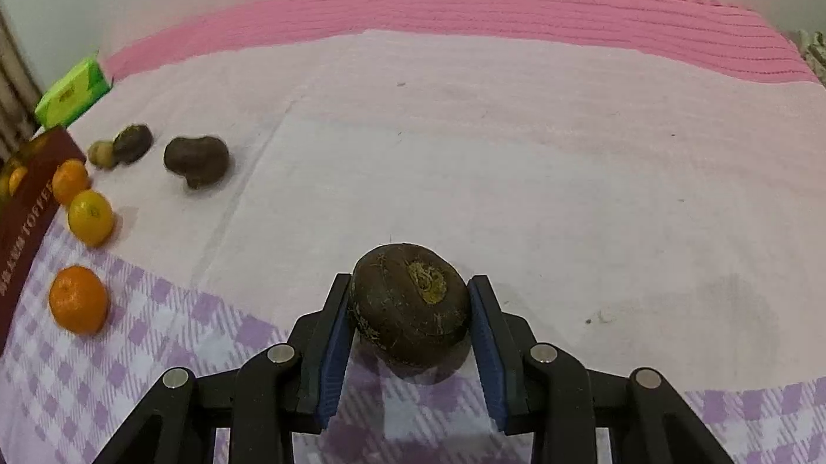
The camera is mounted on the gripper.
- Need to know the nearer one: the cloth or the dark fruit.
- the dark fruit
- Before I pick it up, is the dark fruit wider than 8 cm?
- no
